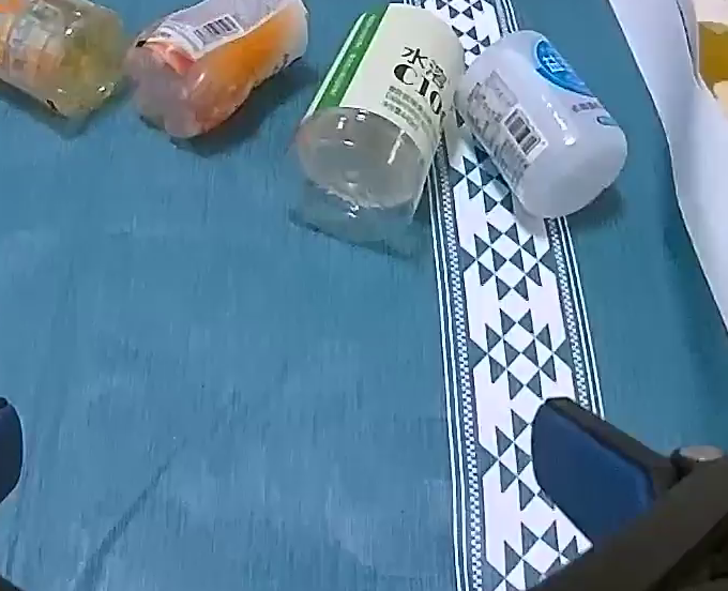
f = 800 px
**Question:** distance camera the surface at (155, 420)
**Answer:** It's 314 millimetres away.

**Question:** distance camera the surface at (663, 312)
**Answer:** It's 364 millimetres away.

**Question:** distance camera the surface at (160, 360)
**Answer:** It's 328 millimetres away.

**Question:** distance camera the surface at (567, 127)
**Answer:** It's 345 millimetres away.

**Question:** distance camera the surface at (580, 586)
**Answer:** It's 70 millimetres away.

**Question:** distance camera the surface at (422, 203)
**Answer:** It's 386 millimetres away.

